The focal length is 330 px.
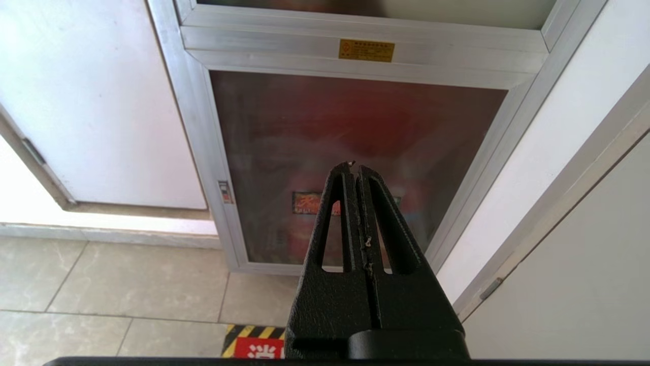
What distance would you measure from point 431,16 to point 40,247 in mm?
1541

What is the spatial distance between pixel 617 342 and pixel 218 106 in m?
0.759

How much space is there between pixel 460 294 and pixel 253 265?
0.614m

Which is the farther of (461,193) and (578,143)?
(461,193)

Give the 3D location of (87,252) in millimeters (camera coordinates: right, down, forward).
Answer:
(-922, 259, 1242)

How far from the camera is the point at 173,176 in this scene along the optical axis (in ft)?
3.531

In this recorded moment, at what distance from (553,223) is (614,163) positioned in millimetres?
149

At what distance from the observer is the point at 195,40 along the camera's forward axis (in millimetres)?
554

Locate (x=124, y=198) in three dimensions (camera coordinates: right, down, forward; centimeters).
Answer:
(-72.4, 4.9, 115.6)

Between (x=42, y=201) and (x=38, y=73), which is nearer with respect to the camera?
(x=38, y=73)

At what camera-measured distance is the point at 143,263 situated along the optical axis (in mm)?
1234

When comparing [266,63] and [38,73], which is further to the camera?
[38,73]

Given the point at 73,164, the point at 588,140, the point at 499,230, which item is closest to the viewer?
the point at 588,140

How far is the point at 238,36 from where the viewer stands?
21.60 inches

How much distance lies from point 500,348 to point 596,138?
0.510m

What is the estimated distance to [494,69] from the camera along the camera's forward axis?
0.577 metres

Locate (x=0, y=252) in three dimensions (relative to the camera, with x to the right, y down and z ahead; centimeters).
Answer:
(-123.0, 25.4, 122.2)

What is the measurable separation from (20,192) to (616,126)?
1.604 meters

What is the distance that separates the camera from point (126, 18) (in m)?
0.730

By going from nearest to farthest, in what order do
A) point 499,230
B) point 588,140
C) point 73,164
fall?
1. point 588,140
2. point 499,230
3. point 73,164

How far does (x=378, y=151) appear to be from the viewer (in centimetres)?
71.5

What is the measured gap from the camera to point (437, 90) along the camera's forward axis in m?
0.610

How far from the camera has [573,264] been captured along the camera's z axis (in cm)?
55.6
